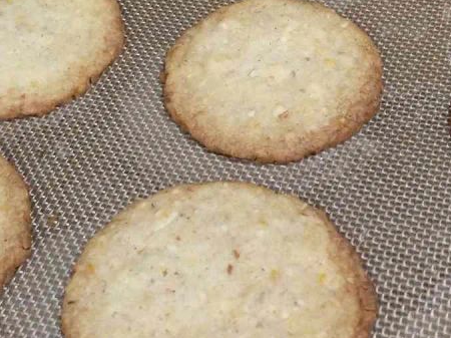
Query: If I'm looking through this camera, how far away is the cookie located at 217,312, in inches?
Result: The camera is 11.3 in from the cookie located at 217,312.
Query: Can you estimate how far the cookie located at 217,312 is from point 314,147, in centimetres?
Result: About 5.5 cm apart.
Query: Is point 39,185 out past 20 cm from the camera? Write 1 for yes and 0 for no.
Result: 1
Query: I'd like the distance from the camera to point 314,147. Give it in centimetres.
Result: Its depth is about 31.8 cm.
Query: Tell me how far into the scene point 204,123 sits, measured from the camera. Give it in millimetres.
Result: 323 mm or so.
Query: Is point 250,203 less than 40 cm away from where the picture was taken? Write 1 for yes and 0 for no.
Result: 1
